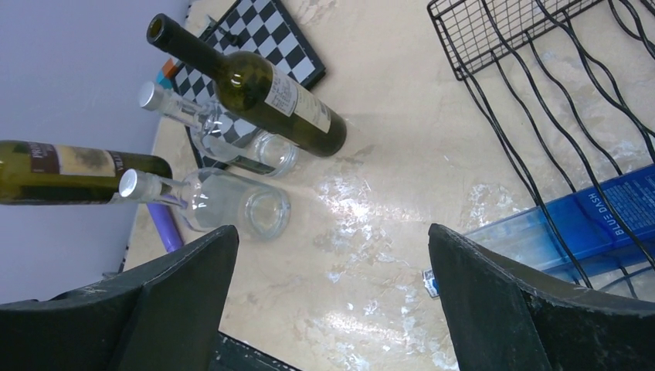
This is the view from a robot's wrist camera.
### How much reach is still needed along the approach axis to get level with the rack at (x=485, y=28)?
A: 14.7 inches
B: 7.2 inches
A

### Are you pointing at the wine bottle at (x=260, y=94) closely enough that the miss is under 2 inches?
A: No
B: Yes
A

### Give the depth of the black label at (x=242, y=161) relative to the camera.
A: 19.1 inches
B: 10.3 inches
C: 35.6 inches
A

### how far forward along the gripper's pointing direction is the wine bottle at (x=260, y=94) relative to the finger tips
A: 9.7 inches
B: 30.4 inches
C: 20.7 inches
D: 14.2 inches
A

### State the lateral offset of the rack at (x=485, y=28) with respect to the gripper tips.
A: 8.0 inches left
B: 8.0 inches right
B

